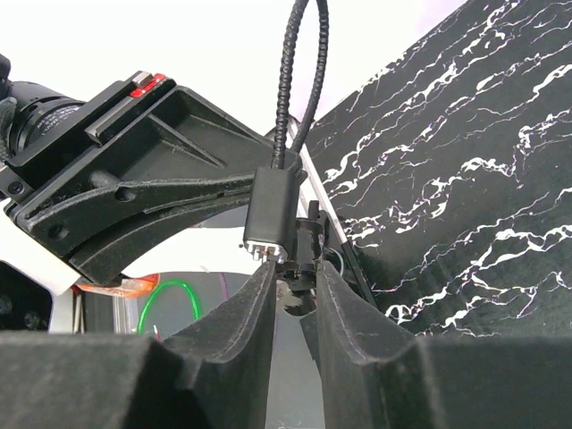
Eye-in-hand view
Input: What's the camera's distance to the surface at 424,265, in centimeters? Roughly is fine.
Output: 51 centimeters
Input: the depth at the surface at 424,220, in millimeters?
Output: 526 millimeters
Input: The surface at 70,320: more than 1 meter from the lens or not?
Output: yes
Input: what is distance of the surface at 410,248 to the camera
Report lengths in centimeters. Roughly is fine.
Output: 53 centimeters
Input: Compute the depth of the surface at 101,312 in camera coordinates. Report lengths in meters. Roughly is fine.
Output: 2.32 meters
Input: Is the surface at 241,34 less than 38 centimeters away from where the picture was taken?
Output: no
